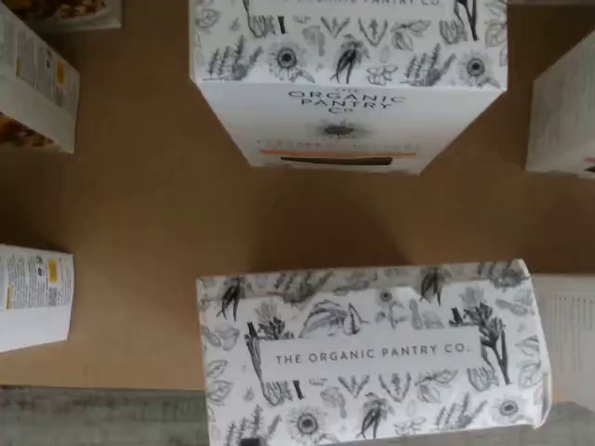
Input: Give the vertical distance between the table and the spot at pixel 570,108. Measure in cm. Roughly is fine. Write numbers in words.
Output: seven centimetres
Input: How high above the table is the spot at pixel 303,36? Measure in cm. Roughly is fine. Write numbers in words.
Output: eighteen centimetres
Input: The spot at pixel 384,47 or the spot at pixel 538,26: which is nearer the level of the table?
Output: the spot at pixel 538,26
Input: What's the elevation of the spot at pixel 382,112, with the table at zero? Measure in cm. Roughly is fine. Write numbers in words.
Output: fifteen centimetres
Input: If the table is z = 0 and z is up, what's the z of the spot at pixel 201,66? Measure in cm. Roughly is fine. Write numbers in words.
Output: eighteen centimetres
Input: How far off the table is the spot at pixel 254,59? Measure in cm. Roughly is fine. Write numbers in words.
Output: eighteen centimetres
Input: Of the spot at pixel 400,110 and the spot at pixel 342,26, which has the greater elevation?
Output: the spot at pixel 342,26
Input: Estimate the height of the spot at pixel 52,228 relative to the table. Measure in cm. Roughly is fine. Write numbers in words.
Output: zero centimetres
